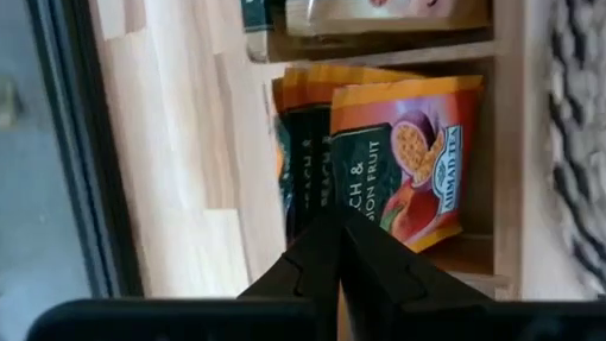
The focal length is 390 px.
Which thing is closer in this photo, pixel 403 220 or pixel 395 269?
pixel 395 269

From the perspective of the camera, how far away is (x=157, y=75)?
9.54 inches

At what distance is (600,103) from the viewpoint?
0.467 ft

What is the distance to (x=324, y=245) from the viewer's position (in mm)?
80

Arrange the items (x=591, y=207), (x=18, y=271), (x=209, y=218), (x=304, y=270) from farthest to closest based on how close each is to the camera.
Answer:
(x=18, y=271) > (x=209, y=218) > (x=591, y=207) > (x=304, y=270)

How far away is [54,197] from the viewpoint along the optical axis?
1756mm

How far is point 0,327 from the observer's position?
2207 millimetres

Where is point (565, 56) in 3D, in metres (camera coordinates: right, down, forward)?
(0.101, -0.044, 0.145)

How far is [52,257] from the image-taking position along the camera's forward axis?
185.8cm

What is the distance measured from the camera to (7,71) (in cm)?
170.3

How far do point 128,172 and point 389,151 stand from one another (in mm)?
206

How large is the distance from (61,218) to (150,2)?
186.9cm

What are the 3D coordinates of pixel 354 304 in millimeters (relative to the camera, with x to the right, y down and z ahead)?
(12, 30, 87)

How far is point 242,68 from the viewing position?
214 mm

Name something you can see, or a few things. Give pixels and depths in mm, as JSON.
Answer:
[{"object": "orange tea sachet", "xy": [405, 156], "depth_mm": 135}]

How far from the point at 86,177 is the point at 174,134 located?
0.076m

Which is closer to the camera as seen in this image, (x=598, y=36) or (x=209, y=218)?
(x=598, y=36)

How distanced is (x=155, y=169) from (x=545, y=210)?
226 mm
